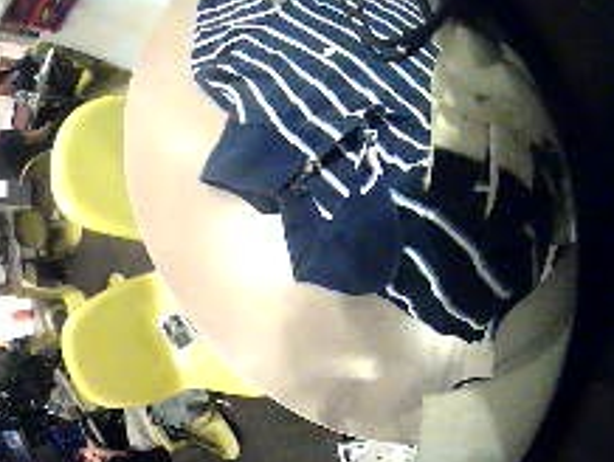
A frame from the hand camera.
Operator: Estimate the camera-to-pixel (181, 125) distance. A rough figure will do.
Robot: ~25 centimeters
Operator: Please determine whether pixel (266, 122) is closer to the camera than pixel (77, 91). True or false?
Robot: true
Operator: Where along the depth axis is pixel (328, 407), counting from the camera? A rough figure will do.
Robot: ~20 centimeters
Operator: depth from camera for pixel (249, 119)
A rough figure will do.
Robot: ~20 centimeters
